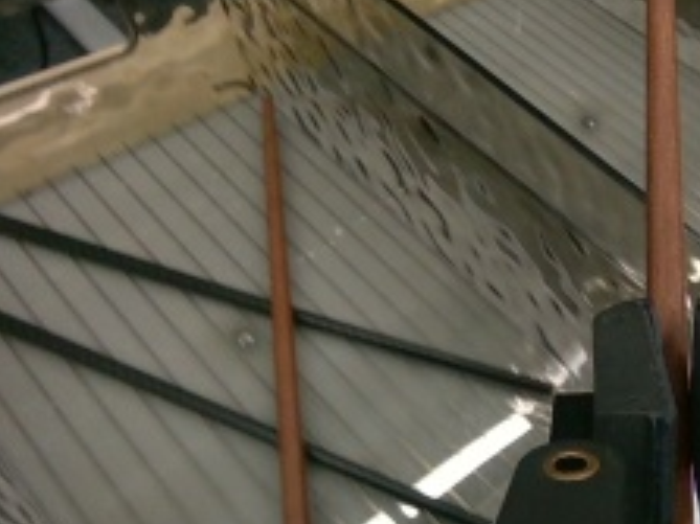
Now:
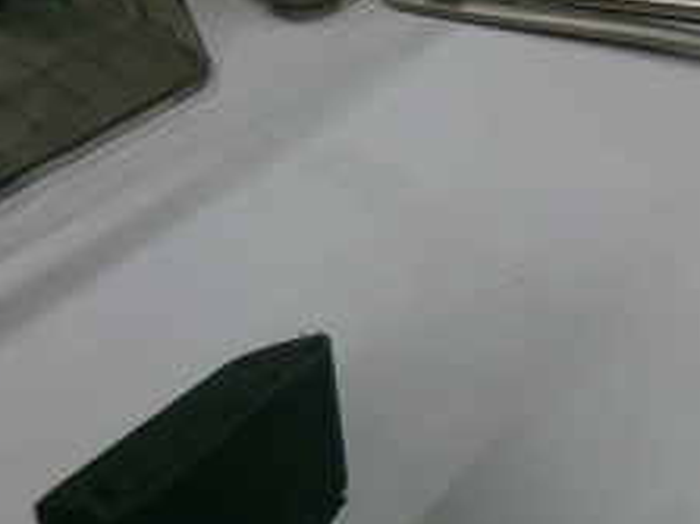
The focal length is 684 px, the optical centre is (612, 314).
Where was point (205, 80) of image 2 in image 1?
hidden
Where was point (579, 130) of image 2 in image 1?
out of view
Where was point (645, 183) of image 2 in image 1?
out of view
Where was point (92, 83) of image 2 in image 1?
hidden
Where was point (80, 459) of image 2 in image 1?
out of view
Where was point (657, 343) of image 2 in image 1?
out of view
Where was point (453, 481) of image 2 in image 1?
out of view
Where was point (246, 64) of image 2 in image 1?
hidden
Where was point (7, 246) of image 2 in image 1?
out of view
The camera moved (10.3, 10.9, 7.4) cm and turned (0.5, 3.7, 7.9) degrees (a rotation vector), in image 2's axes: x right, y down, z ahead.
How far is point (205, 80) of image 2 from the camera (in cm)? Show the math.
Same point in image 1: hidden, so can't triangulate
Depth by eye ≈ 16.7 cm
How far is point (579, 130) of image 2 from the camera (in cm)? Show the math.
Same point in image 1: out of view, so can't triangulate
Depth by eye ≈ 17.2 cm
